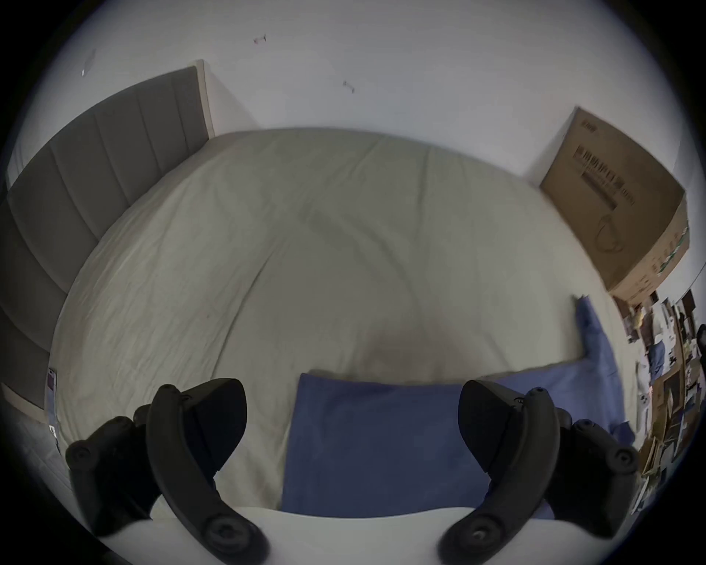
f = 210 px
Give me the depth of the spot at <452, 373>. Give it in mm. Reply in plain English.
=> Roughly 188 millimeters from the viewpoint.
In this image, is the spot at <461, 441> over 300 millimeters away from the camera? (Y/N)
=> N
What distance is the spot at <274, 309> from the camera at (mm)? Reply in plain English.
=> It's roughly 214 millimeters from the lens.
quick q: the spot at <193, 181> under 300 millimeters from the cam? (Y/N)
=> N
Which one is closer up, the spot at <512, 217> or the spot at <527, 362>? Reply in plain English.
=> That's the spot at <527, 362>.
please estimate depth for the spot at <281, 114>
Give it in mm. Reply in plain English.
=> Around 599 millimeters.
